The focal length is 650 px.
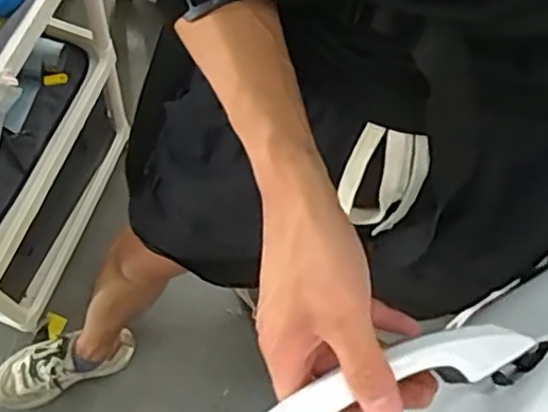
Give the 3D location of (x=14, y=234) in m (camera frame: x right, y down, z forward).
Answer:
(-0.403, 0.047, 0.969)

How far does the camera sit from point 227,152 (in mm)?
551

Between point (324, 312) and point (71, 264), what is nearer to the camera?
point (324, 312)

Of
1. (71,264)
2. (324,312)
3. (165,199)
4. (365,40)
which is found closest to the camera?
(324,312)

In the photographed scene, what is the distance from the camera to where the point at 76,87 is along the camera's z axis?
1059mm

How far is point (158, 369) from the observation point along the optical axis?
52.87 inches

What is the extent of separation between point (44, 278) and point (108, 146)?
0.974 ft

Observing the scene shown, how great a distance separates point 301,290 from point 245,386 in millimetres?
1076

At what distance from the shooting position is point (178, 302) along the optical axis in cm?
136.2

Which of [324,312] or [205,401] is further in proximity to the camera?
[205,401]

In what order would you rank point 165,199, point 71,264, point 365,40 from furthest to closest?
point 71,264 → point 165,199 → point 365,40

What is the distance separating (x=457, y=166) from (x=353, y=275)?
0.14 m

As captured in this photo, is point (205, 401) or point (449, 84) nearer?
point (449, 84)

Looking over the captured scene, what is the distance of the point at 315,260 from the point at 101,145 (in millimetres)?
1026

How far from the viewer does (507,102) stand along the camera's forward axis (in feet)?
1.36

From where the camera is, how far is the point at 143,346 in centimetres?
133.4

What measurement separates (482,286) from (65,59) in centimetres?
75.5

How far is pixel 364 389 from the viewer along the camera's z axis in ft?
1.20

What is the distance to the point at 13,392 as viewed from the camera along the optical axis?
46.21 inches

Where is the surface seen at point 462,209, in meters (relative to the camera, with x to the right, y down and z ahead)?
(0.138, 0.000, 0.520)

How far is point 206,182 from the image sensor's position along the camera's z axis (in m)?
0.61

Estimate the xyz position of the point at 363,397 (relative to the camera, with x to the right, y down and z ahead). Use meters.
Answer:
(0.043, 0.097, 0.365)

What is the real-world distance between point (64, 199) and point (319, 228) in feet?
3.25
